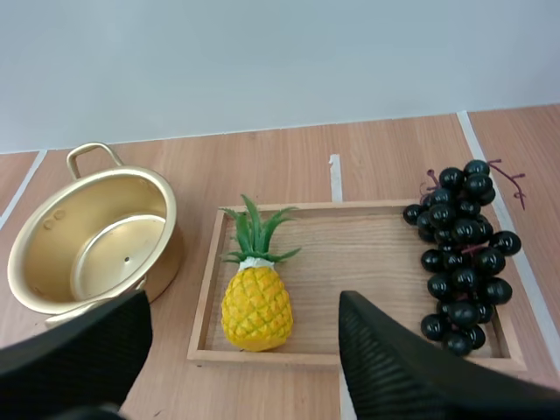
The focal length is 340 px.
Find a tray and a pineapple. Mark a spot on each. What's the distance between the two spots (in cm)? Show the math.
Tray: at (360, 247), depth ≈ 33.5 cm
Pineapple: at (257, 321), depth ≈ 25.2 cm
Offset in the image plane ≈ 10.7 cm
Depth offset = 33.5 - 25.2 = 8.3 cm
Straight-line distance = √(offset in the image plane² + depth offset²) = √(10.7² + 8.3²) = 13.5 cm
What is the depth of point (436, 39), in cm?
35.7
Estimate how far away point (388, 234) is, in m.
0.338
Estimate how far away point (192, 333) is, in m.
0.296
